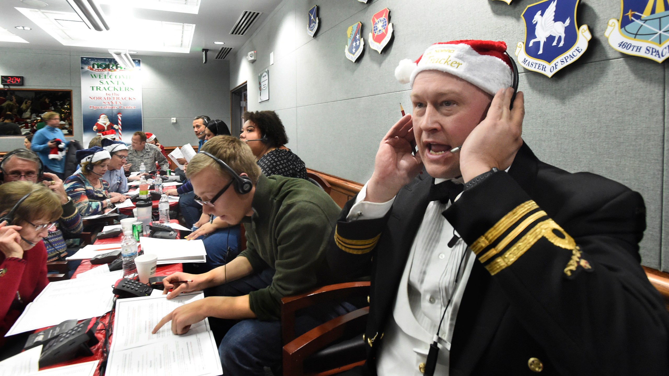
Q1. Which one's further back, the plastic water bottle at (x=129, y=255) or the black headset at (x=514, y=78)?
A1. The plastic water bottle

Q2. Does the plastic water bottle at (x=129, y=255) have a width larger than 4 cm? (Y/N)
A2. Y

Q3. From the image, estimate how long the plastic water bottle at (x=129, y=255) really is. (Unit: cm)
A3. 18.8 cm

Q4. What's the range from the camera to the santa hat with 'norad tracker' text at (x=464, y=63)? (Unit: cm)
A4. 95.7 cm

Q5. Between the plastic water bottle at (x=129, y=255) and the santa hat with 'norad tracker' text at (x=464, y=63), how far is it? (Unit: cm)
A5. 141.6 cm

